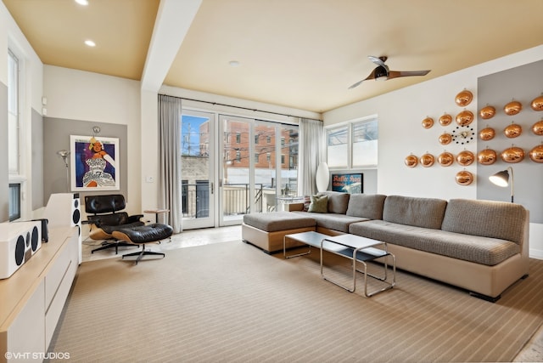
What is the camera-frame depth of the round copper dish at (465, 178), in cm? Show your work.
Opposite edges: (455, 177), (474, 177)
True size across the line of sight ≈ 30.5 cm
Size in the image = 474 − 455 = 19 px
Focal length ≈ 260 px
Distance = focal length × true size / size in the image = 260 × 30.5 / 19 = 417.4 cm
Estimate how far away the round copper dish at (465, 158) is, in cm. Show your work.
Opposite edges: (456, 158), (475, 158)
True size across the line of sight ≈ 30.0 cm
Size in the image = 475 − 456 = 19 px
Distance = focal length × true size / size in the image = 260 × 30.0 / 19 = 410.5 cm
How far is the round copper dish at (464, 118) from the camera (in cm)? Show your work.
Opposite edges: (455, 117), (474, 117)
True size across the line of sight ≈ 29.6 cm
Size in the image = 474 − 455 = 19 px
Distance = focal length × true size / size in the image = 260 × 29.6 / 19 = 405.1 cm
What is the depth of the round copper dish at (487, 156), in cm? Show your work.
Opposite edges: (477, 157), (497, 157)
True size across the line of sight ≈ 30.7 cm
Size in the image = 497 − 477 = 20 px
Distance = focal length × true size / size in the image = 260 × 30.7 / 20 = 399.1 cm
